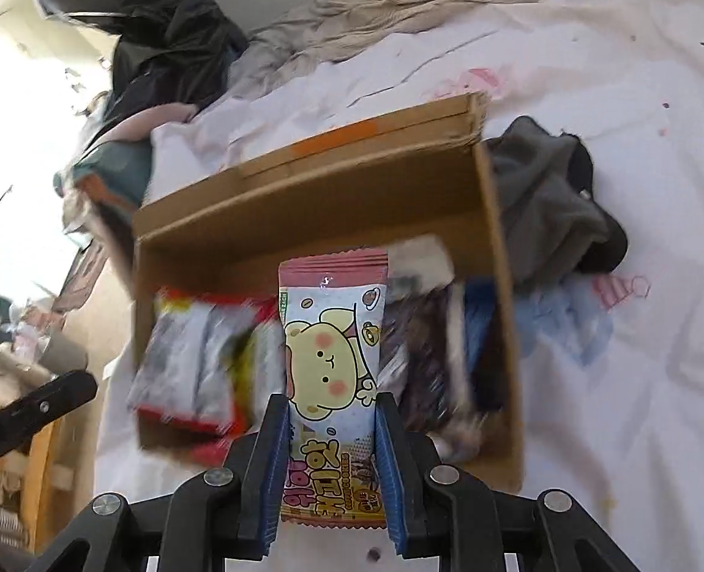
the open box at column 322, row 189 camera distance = 232 mm
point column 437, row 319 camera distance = 238 mm
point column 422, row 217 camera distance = 283 mm
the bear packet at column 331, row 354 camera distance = 109 mm
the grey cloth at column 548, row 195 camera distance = 254 mm
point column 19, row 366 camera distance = 1030 mm
